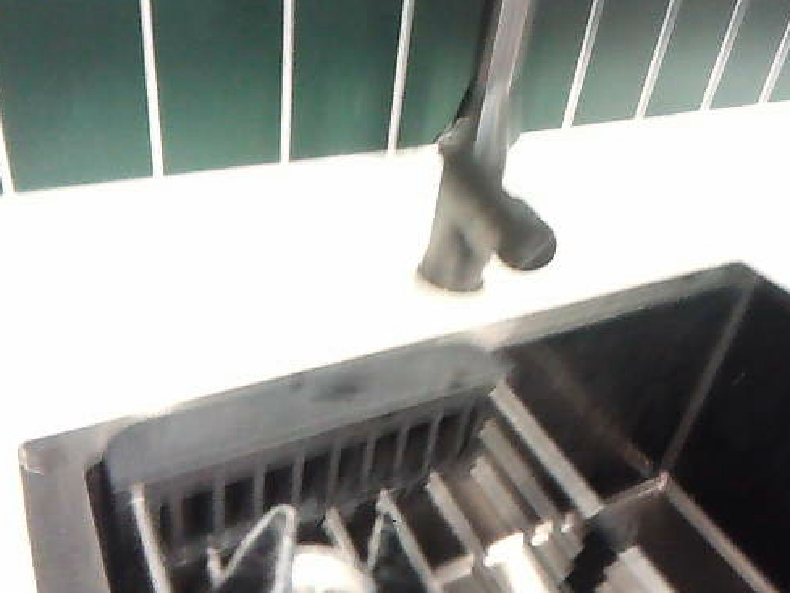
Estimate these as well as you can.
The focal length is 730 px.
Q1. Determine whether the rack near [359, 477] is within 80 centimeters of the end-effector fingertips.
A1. yes

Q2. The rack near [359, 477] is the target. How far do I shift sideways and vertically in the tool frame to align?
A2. Aligning the claw with the rack near [359, 477] in the tool frame takes 0.7 inches to the left and 8.7 inches down.

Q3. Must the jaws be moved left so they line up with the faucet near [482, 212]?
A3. no

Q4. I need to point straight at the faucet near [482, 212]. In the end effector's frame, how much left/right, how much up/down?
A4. It's 1.9 inches to the right and 3.9 inches down.

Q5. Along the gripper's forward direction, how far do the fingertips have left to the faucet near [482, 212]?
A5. I'd say 11.6 inches.

